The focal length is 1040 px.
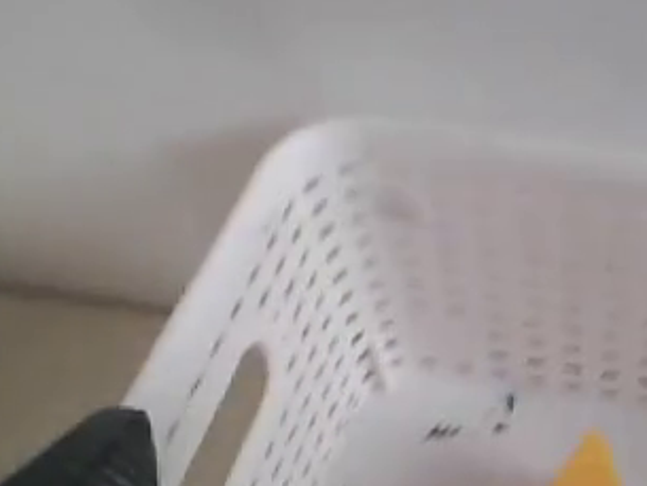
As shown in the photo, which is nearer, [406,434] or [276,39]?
[276,39]

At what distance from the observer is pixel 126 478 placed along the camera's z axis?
0.11m

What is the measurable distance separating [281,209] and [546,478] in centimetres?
9.5

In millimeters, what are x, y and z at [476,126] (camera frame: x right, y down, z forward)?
(33, -25, 224)

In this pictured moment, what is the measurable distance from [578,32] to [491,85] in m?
0.02

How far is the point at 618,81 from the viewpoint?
202 mm

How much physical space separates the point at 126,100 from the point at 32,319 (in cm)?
9.4

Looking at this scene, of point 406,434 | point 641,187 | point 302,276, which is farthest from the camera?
point 406,434

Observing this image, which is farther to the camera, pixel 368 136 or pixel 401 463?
pixel 401 463

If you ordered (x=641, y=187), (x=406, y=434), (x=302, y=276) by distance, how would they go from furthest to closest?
(x=406, y=434) → (x=302, y=276) → (x=641, y=187)

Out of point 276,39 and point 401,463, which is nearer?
point 276,39

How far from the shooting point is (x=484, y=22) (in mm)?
202

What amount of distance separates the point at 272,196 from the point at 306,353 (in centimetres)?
4.3

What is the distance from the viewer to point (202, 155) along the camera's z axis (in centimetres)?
26.0

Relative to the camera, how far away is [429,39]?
21.0 cm

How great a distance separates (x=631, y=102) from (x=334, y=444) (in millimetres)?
114

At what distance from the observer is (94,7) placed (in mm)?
234

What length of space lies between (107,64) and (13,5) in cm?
2.3

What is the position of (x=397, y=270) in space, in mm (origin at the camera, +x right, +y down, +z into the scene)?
(18, 7, 250)

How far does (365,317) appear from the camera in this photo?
0.856ft

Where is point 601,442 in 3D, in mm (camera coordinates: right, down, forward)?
(59, 43, 221)

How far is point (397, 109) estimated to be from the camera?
22.8 cm

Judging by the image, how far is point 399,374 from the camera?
0.907 feet
